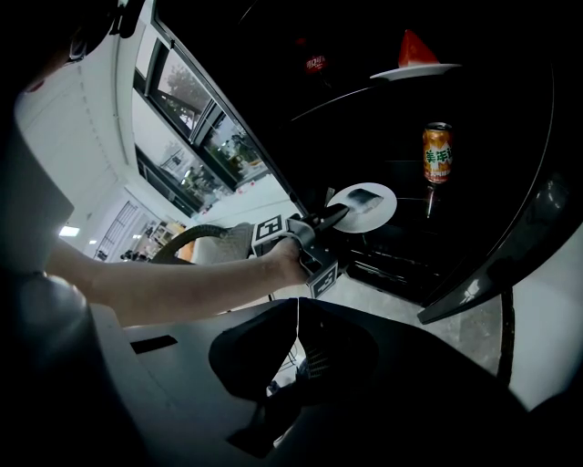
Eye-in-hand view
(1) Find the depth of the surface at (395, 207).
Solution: about 236 millimeters
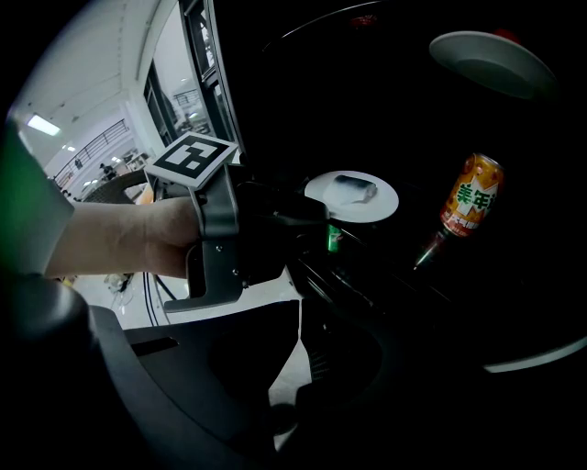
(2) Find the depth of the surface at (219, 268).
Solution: about 94 millimeters
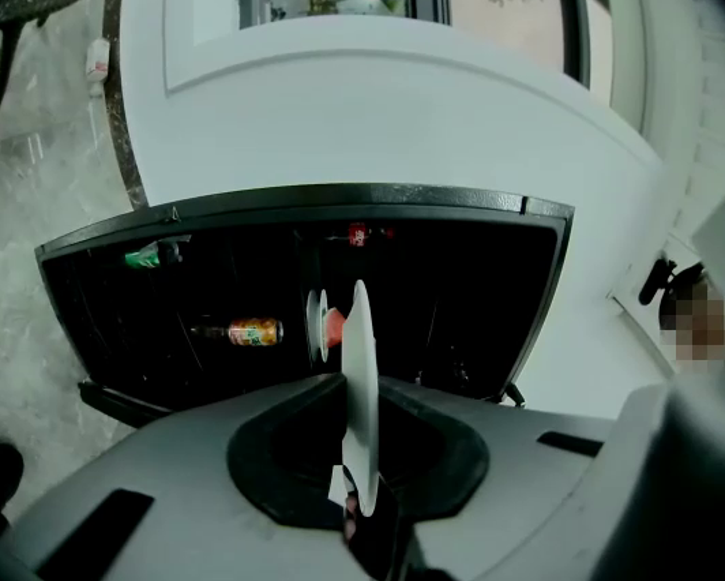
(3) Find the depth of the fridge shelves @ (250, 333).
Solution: about 410 millimeters
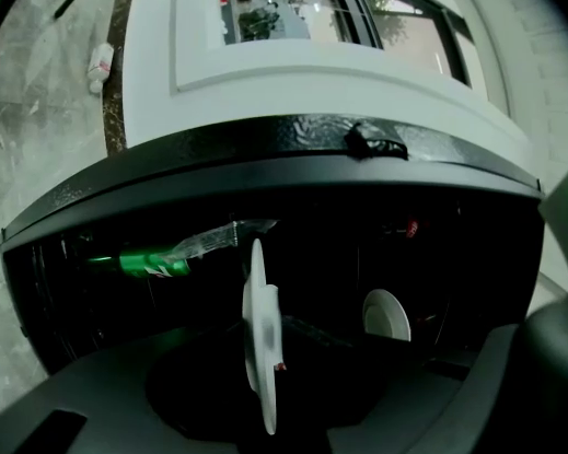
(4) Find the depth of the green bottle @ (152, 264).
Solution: about 170 millimeters
